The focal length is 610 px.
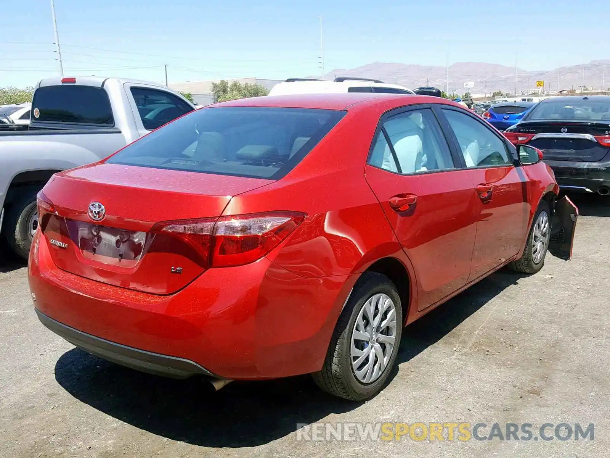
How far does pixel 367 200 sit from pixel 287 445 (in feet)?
4.27

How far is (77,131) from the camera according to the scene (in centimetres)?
618

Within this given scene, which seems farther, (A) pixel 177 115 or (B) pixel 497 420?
(A) pixel 177 115

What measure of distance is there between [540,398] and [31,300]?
4.05m

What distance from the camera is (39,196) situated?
3295 mm

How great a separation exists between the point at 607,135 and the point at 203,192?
22.8 feet

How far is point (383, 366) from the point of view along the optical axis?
3445mm

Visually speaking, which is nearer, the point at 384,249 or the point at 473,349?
the point at 384,249

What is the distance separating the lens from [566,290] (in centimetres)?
550

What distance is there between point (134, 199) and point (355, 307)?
3.96 feet

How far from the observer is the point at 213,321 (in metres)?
2.64

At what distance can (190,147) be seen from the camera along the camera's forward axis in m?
3.56

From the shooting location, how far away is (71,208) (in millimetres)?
2998

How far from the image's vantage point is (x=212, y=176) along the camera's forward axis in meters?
2.99

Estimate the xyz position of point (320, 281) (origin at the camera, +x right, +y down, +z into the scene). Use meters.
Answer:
(0.07, 0.25, 2.87)

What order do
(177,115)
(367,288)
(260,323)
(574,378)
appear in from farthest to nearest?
(177,115) → (574,378) → (367,288) → (260,323)

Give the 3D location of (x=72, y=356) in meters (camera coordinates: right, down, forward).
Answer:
(-1.52, 0.83, 3.98)

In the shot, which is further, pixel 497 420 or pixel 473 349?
pixel 473 349

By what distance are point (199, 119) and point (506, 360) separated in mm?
2555

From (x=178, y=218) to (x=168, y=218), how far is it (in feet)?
0.16

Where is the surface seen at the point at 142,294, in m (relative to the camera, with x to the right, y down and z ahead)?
(-0.74, 0.30, 2.78)

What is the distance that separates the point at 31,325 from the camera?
14.9 ft

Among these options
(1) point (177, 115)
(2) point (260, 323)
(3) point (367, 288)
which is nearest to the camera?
(2) point (260, 323)
